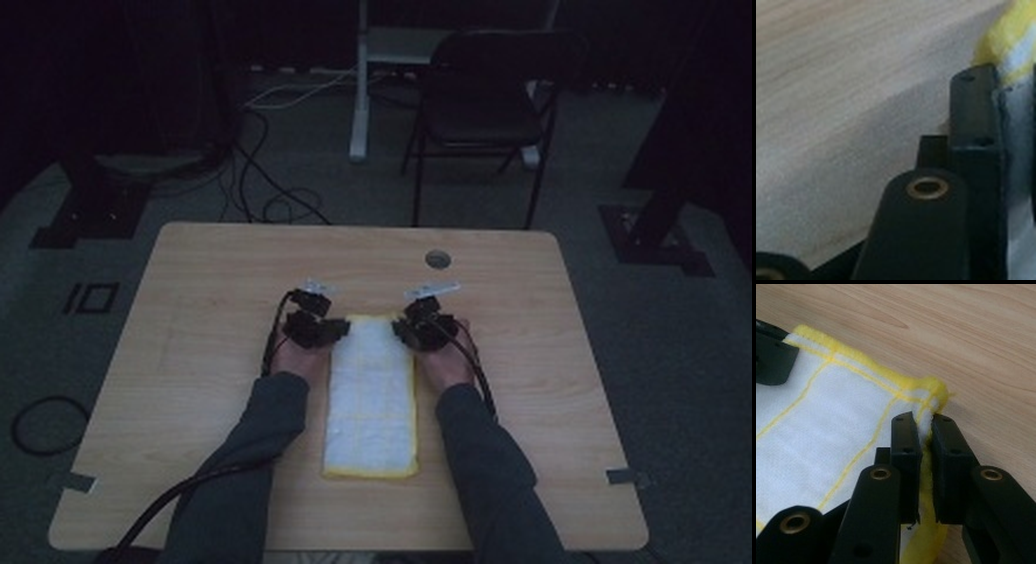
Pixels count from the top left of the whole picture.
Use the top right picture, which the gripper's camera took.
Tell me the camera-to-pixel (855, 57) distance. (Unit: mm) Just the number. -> 118
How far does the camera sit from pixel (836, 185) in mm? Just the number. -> 108
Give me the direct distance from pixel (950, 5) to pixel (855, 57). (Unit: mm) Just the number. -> 28
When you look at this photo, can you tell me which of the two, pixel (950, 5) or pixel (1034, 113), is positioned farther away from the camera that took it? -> pixel (950, 5)
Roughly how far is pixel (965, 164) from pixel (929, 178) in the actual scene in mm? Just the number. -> 6
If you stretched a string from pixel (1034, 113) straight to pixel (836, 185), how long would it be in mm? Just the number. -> 43
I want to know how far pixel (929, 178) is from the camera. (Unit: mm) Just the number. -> 74
